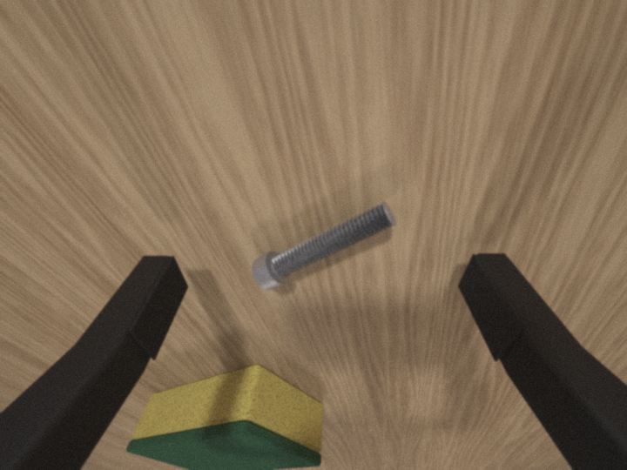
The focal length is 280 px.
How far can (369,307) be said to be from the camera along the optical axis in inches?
4.71

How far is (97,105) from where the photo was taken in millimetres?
72

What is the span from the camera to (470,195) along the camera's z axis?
0.082 metres

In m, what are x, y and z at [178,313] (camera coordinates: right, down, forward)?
(-0.064, 0.037, 0.133)

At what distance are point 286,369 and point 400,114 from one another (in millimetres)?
148

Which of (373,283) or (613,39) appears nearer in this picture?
(613,39)

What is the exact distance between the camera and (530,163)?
7.4 cm

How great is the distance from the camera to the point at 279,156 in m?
0.078

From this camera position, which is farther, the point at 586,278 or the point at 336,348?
the point at 336,348

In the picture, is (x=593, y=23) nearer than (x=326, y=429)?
Yes

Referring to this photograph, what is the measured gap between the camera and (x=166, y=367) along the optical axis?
173 millimetres

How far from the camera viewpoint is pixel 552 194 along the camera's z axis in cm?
8.0

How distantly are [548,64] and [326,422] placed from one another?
247 mm

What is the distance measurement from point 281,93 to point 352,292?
0.078 m

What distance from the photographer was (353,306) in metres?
0.120

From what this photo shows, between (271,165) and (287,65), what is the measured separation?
25mm

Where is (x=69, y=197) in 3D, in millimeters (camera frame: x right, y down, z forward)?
(-80, -12, 92)

